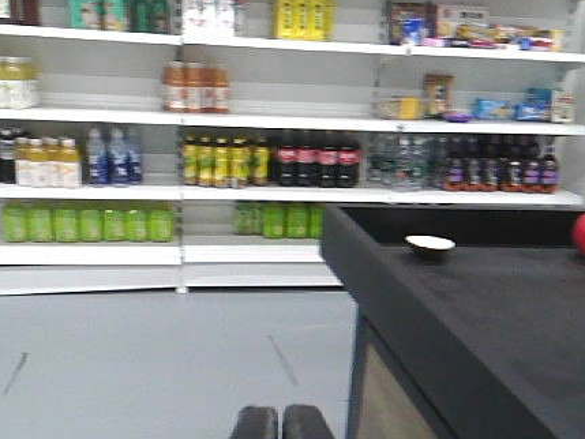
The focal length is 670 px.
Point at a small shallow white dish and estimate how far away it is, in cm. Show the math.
Location: (432, 247)
Edge pixels: (409, 246), (454, 246)
Apparent span = 454 - 409 = 45 px
Physical span ≈ 6.0 cm
Depth = focal length · physical span / apparent span = 670 · 6.0 / 45 = 89.3 cm
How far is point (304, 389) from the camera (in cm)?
218.1
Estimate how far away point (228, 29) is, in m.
2.539
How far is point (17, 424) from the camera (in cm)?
191.3
